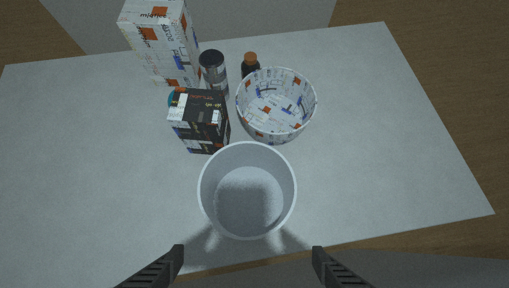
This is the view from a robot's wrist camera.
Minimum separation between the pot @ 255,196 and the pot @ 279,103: 4cm
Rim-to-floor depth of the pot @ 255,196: 13cm
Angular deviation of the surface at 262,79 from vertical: 7°
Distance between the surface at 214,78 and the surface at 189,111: 13cm
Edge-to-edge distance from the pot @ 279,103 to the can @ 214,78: 4cm
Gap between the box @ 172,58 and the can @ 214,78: 4cm
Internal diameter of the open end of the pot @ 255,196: 15cm
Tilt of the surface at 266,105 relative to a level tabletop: 0°
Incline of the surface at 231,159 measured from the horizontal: 90°
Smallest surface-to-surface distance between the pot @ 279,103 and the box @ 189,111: 2cm
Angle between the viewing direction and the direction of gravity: 24°
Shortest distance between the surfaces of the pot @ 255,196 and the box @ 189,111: 3cm
